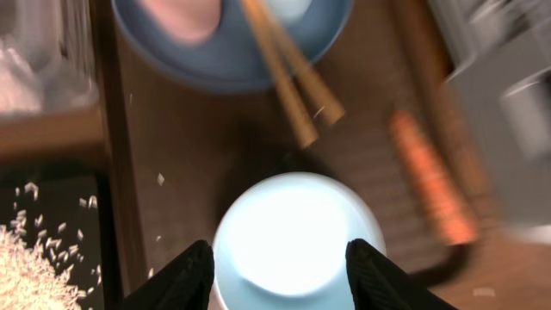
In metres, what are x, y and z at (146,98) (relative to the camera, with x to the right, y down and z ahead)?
(-0.122, -0.053, 0.260)

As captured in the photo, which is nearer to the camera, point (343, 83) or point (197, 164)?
point (197, 164)

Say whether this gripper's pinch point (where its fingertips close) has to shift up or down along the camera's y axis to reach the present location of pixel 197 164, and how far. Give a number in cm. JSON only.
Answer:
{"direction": "up", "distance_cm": 2.5}

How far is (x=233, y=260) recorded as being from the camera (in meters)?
0.218

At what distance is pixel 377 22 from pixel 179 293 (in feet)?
1.022

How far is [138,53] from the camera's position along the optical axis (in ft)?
0.876

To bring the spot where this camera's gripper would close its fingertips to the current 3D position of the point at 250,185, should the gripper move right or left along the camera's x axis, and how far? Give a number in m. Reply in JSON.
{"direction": "left", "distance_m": 0.024}

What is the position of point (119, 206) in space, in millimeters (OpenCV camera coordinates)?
(-131, 42, 231)

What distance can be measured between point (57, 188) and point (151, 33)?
159 millimetres

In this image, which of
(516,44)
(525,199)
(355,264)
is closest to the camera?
(355,264)

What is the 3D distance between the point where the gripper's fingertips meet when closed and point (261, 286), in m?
0.156

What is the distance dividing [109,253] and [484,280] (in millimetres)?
332

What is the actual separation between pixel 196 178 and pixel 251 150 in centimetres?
5.5

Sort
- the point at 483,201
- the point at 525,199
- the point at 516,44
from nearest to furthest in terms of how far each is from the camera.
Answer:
the point at 516,44, the point at 525,199, the point at 483,201

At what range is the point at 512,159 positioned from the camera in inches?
9.19

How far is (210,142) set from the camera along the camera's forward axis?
0.256m

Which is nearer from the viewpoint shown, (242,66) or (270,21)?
(270,21)

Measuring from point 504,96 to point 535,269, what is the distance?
16.6 cm

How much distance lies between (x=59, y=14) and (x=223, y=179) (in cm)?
17.6

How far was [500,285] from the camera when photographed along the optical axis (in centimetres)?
25.3

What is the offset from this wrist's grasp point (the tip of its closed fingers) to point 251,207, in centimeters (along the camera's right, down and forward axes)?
(-1.9, 0.6, 11.9)

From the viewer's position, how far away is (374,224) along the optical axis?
252mm

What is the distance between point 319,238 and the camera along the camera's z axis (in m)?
0.240

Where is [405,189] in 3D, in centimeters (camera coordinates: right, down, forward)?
(11.9, 3.1, 26.0)

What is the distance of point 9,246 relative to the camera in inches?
8.89

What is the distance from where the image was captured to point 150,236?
237mm

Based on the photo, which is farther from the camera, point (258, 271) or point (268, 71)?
point (268, 71)
